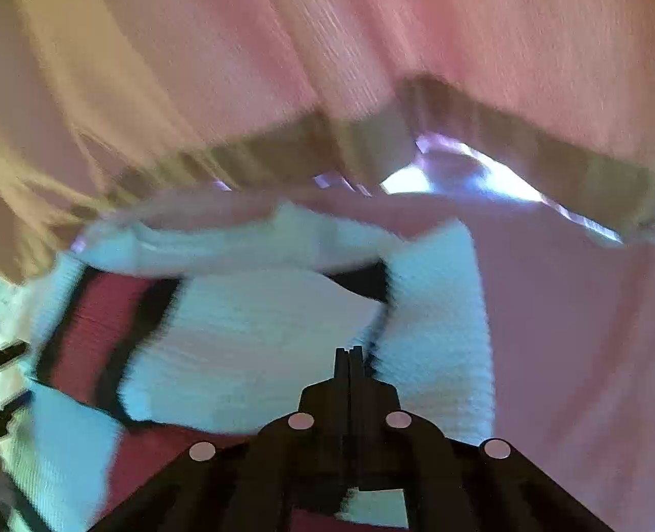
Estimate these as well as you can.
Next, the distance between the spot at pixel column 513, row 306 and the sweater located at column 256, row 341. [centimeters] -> roughly 17.3 centimeters
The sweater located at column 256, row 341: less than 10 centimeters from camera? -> No
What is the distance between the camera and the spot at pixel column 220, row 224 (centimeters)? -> Roughly 29.8 centimeters from the viewpoint.
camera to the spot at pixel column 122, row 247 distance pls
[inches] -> Depth: 13.2 inches.
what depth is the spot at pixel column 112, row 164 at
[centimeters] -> That's 30.1 centimeters.
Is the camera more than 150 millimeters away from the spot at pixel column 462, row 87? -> Yes
